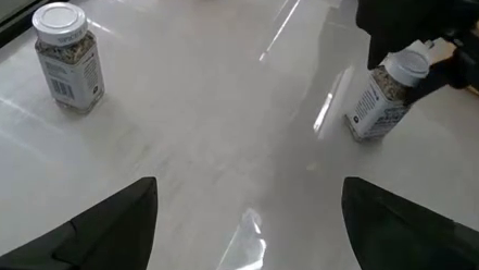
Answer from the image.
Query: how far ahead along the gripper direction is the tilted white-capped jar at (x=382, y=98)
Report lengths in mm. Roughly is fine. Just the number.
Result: 247
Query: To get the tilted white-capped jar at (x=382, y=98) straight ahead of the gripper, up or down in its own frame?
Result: down
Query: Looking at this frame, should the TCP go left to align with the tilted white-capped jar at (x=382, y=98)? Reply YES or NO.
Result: NO
